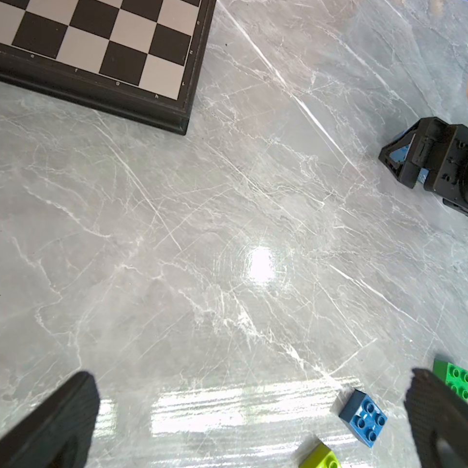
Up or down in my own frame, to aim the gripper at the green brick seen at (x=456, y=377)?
down
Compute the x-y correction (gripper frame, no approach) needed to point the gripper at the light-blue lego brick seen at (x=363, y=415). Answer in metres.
0.106 m right, then 0.226 m down
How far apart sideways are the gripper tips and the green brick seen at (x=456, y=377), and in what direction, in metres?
0.222 m right
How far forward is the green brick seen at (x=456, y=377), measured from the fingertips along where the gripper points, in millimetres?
175 mm
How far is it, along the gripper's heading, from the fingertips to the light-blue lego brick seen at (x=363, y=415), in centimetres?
13.2 cm
